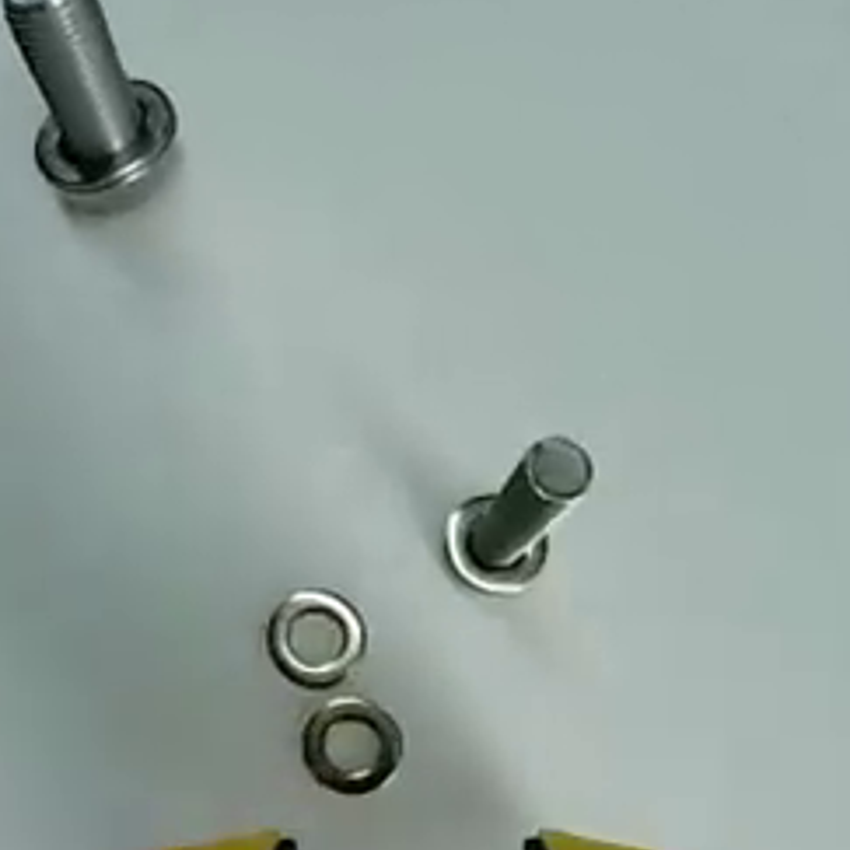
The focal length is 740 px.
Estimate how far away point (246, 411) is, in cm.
15.8
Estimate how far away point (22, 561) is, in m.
0.150
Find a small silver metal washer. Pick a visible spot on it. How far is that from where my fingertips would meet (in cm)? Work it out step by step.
Where the fingertips would meet: at (433, 820), depth ≈ 12.8 cm
Small silver metal washer: at (309, 673), depth ≈ 14.5 cm
Forward = object depth − fingertip depth = 14.5 − 12.8 = 1.7 cm
Right of the fingertips ≈ -2.4 cm
Down from the fingertips ≈ -2.4 cm
Straight-line distance = √(forward² + right² + down²) = √(1.7² + (-2.4)² + (-2.4)²) = 3.8 cm
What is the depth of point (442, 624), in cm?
14.8
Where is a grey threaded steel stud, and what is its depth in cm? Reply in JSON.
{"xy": [106, 131], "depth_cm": 14.7}
